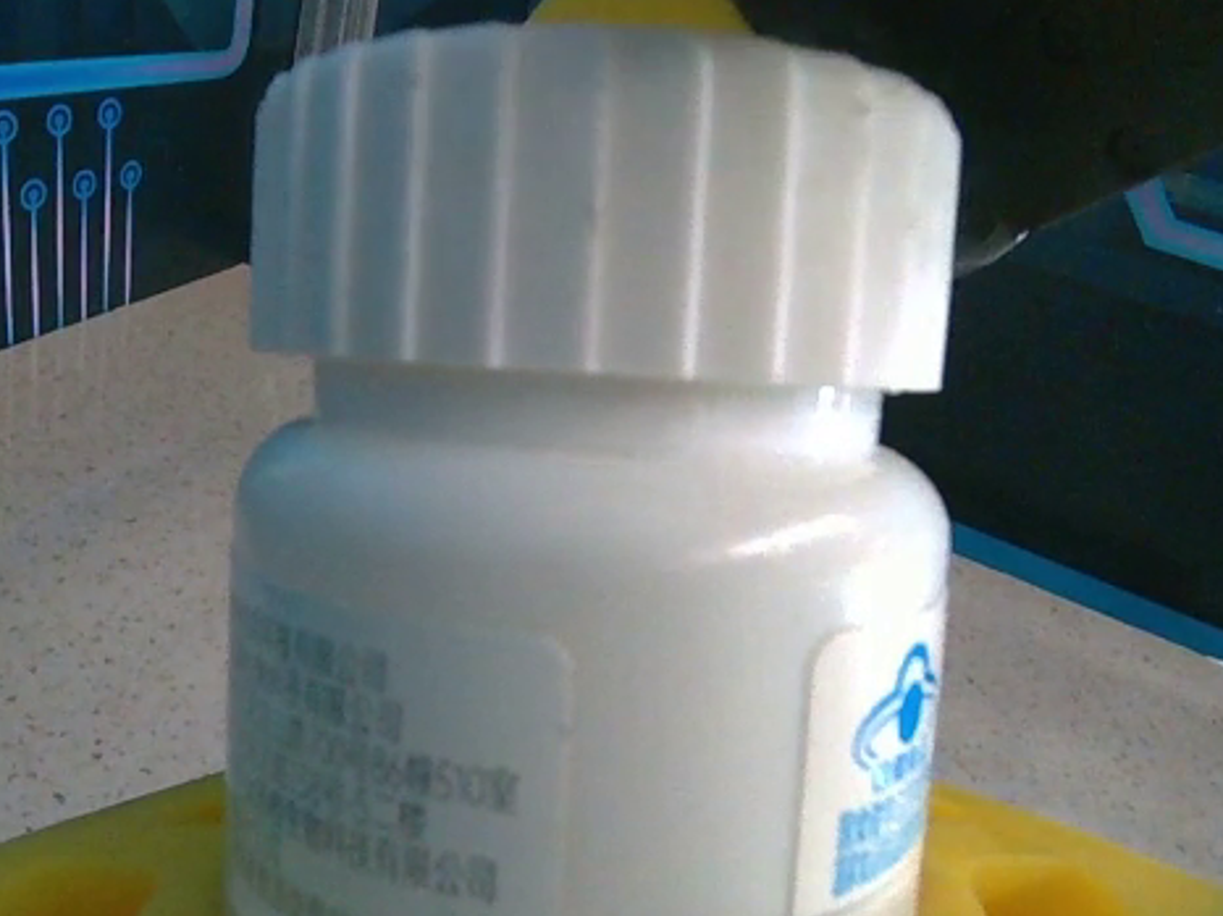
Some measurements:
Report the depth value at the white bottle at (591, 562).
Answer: 0.046 m
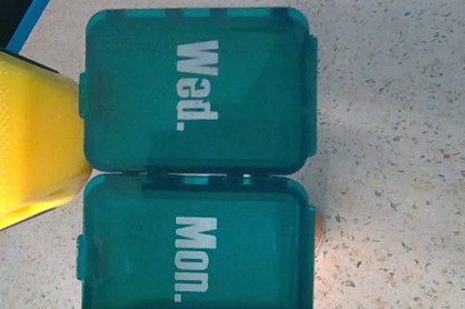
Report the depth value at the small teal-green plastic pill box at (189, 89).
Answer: 0.074 m
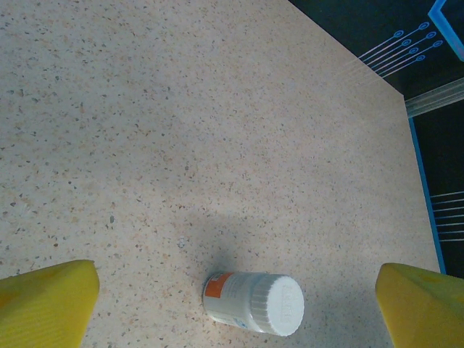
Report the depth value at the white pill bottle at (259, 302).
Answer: 0.199 m
